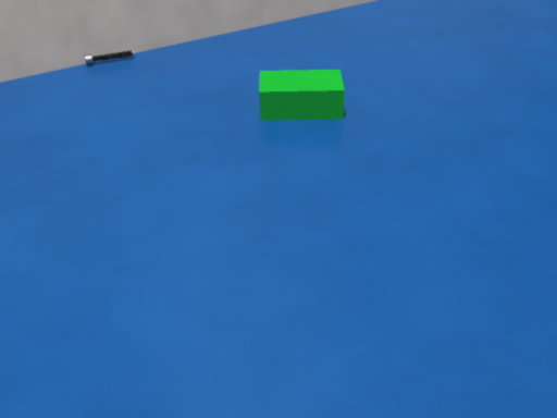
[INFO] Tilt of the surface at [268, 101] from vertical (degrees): 0
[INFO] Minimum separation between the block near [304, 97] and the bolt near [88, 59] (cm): 14.0
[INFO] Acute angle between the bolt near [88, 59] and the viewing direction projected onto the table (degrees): 70
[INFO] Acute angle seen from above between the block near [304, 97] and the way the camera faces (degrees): 89
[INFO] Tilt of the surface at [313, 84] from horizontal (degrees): 0
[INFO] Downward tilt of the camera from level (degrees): 38
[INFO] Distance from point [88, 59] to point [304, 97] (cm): 20.8
